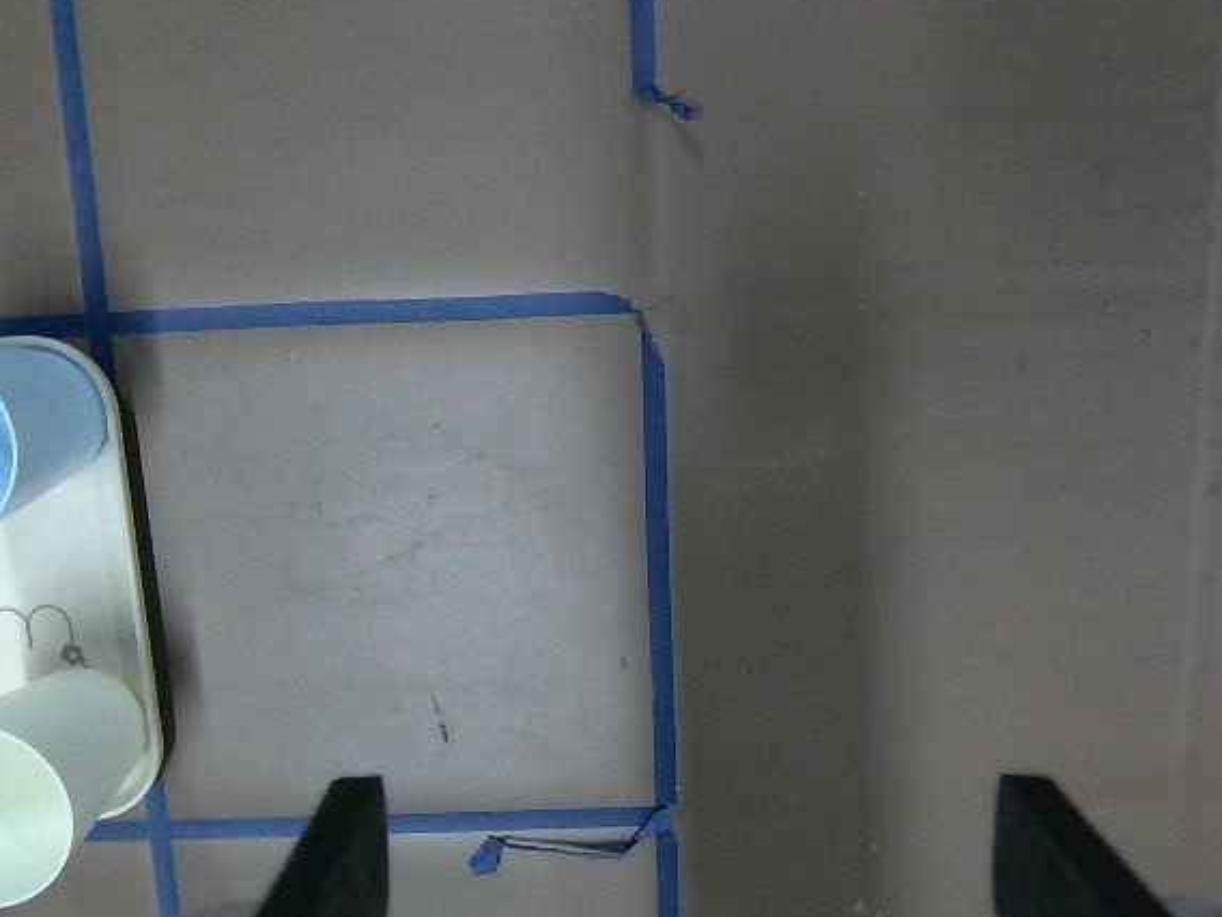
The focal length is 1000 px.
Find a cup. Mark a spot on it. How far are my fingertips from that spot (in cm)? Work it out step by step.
Where the fingertips would meet: at (700, 794), depth ≈ 16.0 cm
Cup: at (31, 821), depth ≈ 42.9 cm
Forward = object depth − fingertip depth = 42.9 − 16.0 = 26.9 cm
Right of the fingertips ≈ -26.8 cm
Down from the fingertips ≈ 10.8 cm
Distance = √(forward² + right² + down²) = √(26.9² + (-26.8)² + 10.8²) = 39.5 cm
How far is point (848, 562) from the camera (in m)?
0.45
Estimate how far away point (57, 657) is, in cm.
46.0
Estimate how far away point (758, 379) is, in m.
0.43
